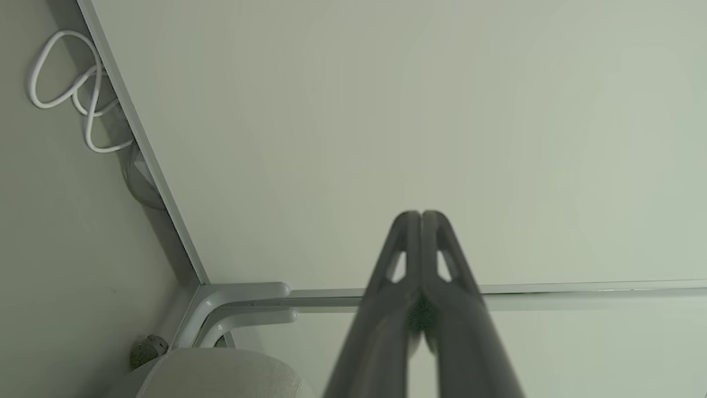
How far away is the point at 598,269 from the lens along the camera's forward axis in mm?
834

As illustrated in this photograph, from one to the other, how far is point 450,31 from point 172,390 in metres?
0.66

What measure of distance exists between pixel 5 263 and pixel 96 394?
0.905 ft

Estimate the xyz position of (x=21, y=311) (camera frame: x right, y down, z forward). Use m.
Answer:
(-0.439, 0.150, 0.656)

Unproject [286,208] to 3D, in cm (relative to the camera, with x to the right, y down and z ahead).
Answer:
(-12.0, 1.8, 84.9)

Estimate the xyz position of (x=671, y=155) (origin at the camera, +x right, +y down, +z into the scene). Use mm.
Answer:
(545, -74, 671)

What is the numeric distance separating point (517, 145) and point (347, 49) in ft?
1.03

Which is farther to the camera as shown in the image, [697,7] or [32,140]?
[32,140]

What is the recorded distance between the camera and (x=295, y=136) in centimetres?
75.7

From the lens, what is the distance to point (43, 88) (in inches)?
27.56

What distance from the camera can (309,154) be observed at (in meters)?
0.77

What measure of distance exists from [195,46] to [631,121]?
690mm

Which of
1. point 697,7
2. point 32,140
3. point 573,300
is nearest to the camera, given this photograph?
point 697,7

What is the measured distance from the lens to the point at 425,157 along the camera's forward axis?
2.440ft

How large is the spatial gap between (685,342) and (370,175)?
0.84 m

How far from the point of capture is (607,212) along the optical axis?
752 millimetres

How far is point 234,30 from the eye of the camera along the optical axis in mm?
669

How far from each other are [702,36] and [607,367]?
79.2cm

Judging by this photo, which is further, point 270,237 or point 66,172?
point 270,237

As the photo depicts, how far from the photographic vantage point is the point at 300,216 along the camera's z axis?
85.2 cm

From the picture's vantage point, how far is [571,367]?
1.00 m

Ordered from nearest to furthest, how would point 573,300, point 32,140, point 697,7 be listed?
point 697,7 → point 32,140 → point 573,300

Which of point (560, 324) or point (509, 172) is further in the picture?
point (560, 324)
